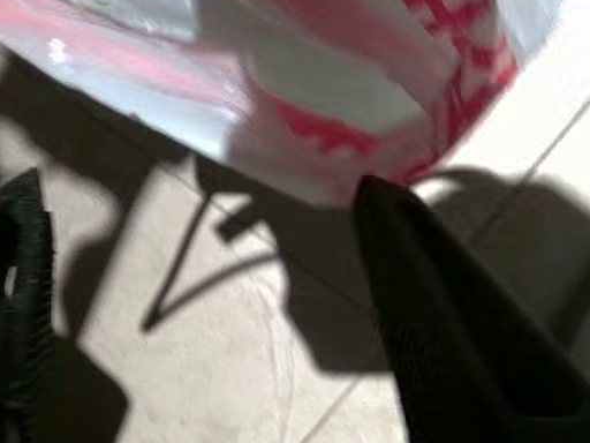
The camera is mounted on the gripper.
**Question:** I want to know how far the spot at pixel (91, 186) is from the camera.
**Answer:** The camera is 0.484 m from the spot at pixel (91, 186).

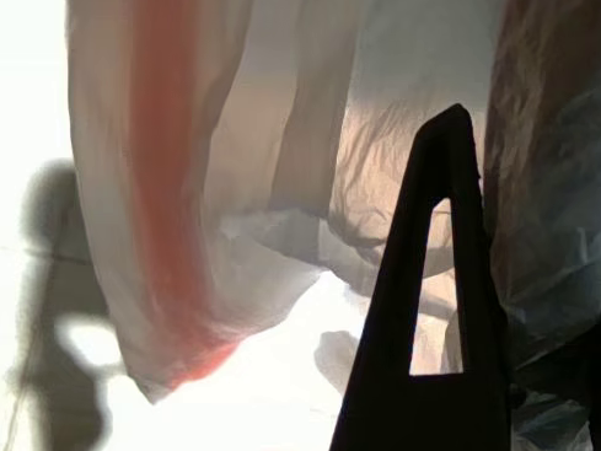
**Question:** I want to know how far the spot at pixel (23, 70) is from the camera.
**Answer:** The camera is 0.368 m from the spot at pixel (23, 70).

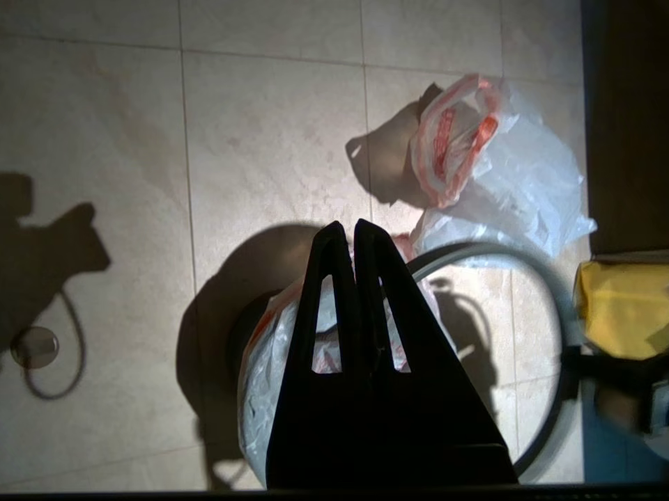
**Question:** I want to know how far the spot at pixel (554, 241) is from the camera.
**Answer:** The camera is 0.749 m from the spot at pixel (554, 241).

